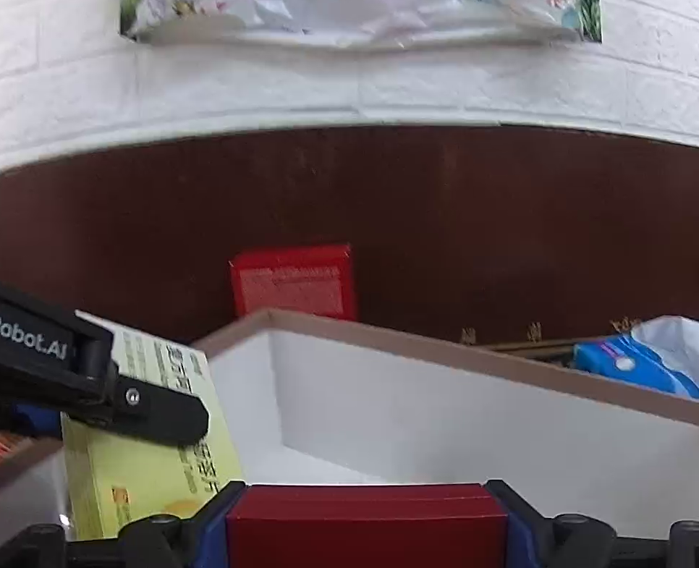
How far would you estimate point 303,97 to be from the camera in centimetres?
43.7

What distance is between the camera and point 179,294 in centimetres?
44.5

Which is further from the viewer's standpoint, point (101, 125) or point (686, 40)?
point (686, 40)

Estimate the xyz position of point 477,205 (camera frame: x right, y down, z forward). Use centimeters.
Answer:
(10.9, -6.9, 45.5)

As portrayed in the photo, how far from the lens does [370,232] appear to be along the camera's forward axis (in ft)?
1.479

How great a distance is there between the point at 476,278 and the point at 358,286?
4.15 inches

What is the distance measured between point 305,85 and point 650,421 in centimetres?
36.0

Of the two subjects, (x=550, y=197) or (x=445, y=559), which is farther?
(x=550, y=197)

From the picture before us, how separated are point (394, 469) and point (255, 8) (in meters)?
0.362

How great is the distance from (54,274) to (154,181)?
0.123 meters

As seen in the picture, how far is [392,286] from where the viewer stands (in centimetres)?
46.5

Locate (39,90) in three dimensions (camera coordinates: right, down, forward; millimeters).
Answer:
(-267, -179, 396)

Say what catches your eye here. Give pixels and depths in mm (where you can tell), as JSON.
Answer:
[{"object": "medicine box", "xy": [155, 474]}, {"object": "blue tissue pack", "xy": [660, 372], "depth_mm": 323}, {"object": "white box", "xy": [502, 432], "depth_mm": 276}]

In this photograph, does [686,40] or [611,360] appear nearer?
[611,360]

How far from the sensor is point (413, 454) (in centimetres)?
31.0

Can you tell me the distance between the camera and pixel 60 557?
6.8cm

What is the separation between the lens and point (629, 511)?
0.785 feet

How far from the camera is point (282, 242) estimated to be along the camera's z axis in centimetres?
44.5
